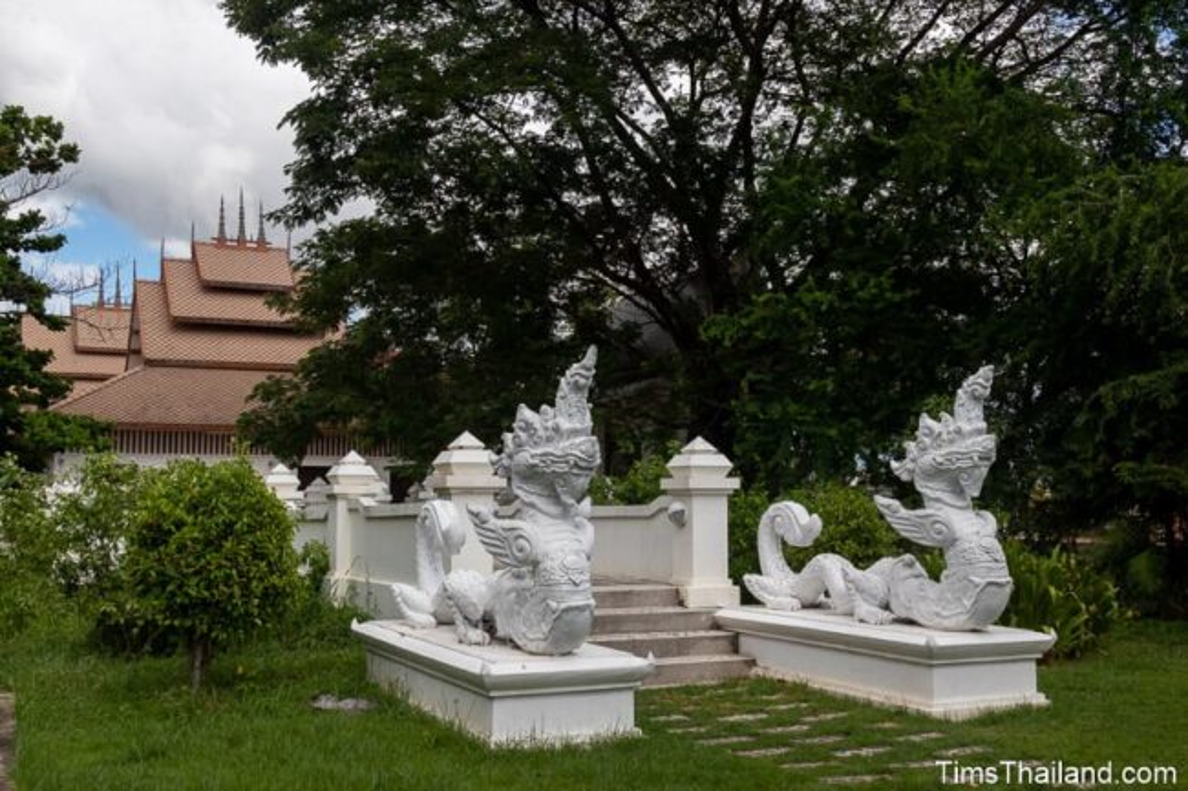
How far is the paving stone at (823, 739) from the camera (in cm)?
698.4
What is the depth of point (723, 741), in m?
6.984
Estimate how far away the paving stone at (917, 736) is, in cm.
701.6
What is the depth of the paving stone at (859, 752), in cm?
668.8
